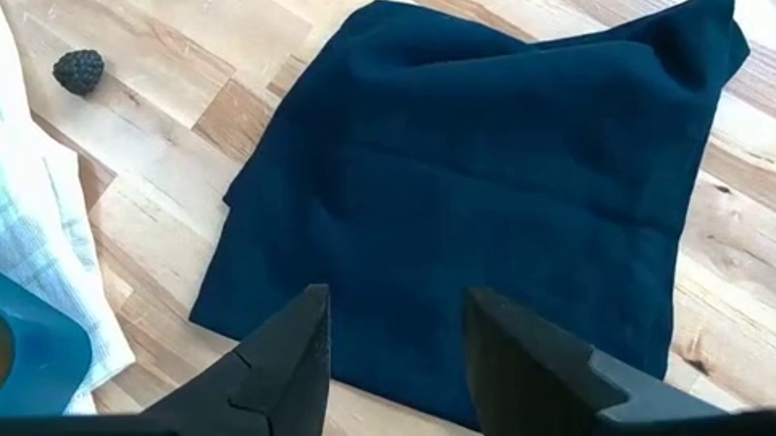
The dark berry at <78, 68> sits 268 millimetres from the gripper's fingertips.
The off-center distance of the navy cloth at <476, 159> from the gripper centerline is 51 millimetres to the right.
